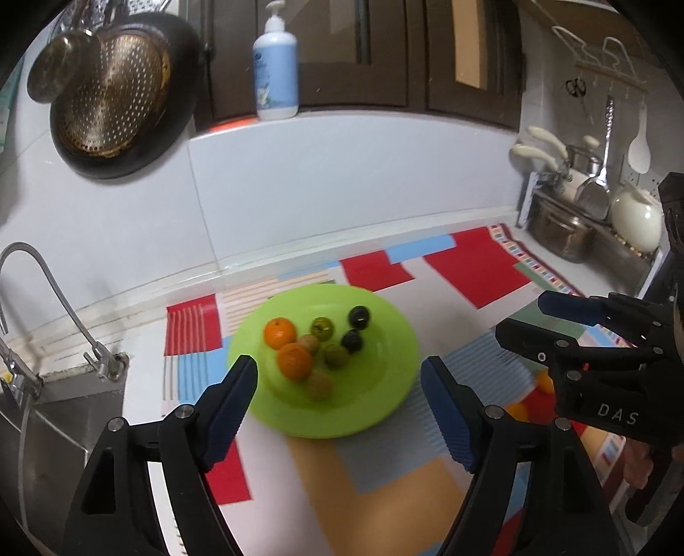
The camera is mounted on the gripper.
Estimate the distance from the camera to point <464, 217>. Use a full sentence. The camera is separated from point <464, 217> by 496mm.
Work out how far point <533, 322> is from the camera's viewpoint. Use a full sentence. The camera sees point <533, 322> at a depth of 322mm.
Compute the depth of point <167, 287> in camera coordinates. Use a full sentence. Relative to the camera, point <167, 287> sits at a depth of 343mm.
In terms of depth, which comes first from the camera: point <210, 292> or point <257, 471>? Use a full sentence. Of point <210, 292> and point <257, 471>, the lower depth value goes to point <257, 471>.
I'm trying to figure out if point <301, 355> or point <241, 239> is closer to the camera. Which? Use a full sentence. Of point <241, 239> and point <301, 355>, the one nearer the lens is point <301, 355>.
Can you estimate how far point <464, 217> is from point <533, 322>? Use a full sentence. A string stretched from point <533, 322> to point <464, 217> would measure 271mm.
Tell me how far it is between point <167, 287> and point <210, 292>. Tell me briefly. Straight-line distance, point <167, 287> to point <210, 292>: 73mm.
